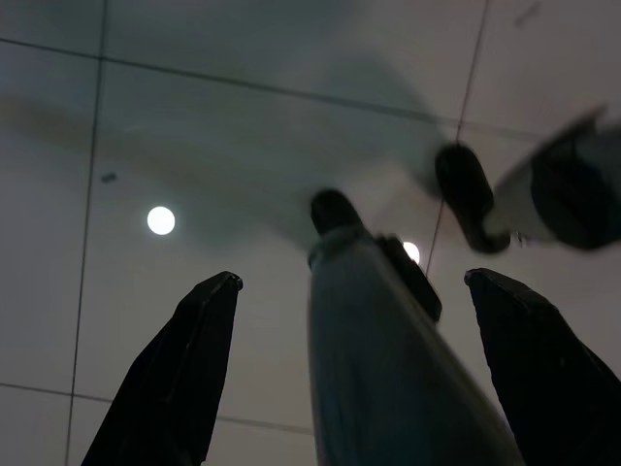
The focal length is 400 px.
<question>Is the spot at pixel (100, 40) farther from the camera than the spot at pixel (216, 358)?
A. No
B. Yes</question>
<answer>B. Yes</answer>
<question>Estimate the distance from the camera to the spot at pixel (582, 160).
A. 9 in
B. 6 in
C. 12 in
D. 4 in</question>
<answer>C. 12 in</answer>
<question>How far off is the spot at pixel (100, 40) from the spot at pixel (582, 160)?
A. 25 in
B. 15 in</question>
<answer>A. 25 in</answer>
<question>depth of the spot at pixel (401, 174)
A. 25 in
B. 51 in
C. 35 in</question>
<answer>A. 25 in</answer>
<question>From the camera's point of view, which is nearer: the spot at pixel (592, 237) or the spot at pixel (86, 265)?
A. the spot at pixel (86, 265)
B. the spot at pixel (592, 237)</question>
<answer>B. the spot at pixel (592, 237)</answer>
<question>Distance of the spot at pixel (491, 138) from the lens?
A. 24 in
B. 11 in</question>
<answer>A. 24 in</answer>
